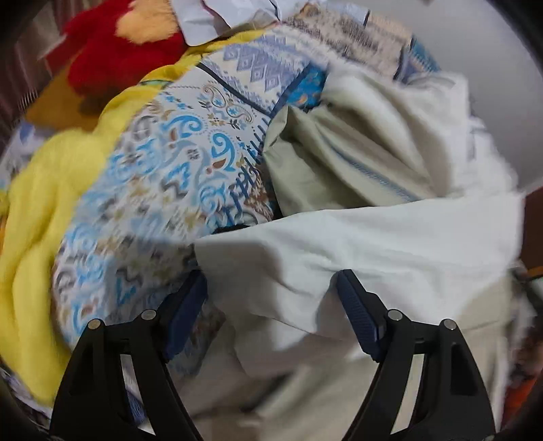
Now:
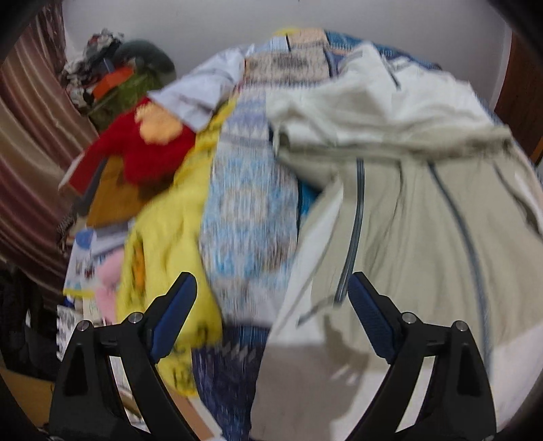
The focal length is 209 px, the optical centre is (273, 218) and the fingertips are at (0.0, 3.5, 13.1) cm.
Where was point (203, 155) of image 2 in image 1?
[161, 83]
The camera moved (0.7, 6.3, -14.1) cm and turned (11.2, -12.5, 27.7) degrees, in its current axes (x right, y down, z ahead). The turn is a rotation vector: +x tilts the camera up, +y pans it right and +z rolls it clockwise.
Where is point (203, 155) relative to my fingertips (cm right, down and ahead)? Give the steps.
Same point in image 1: (161, 83)
Lens distortion: too large to triangulate
Estimated depth ≈ 31.0 cm
Right of the camera ≈ -11.1 cm
Down from the camera ≈ -10.1 cm
From the fingertips = (right, down, depth) - fingertips = (-11.1, -10.1, 31.0) - (0.0, 3.5, 13.1) = (-11.1, -13.6, 17.9) cm
Between the fingers? no
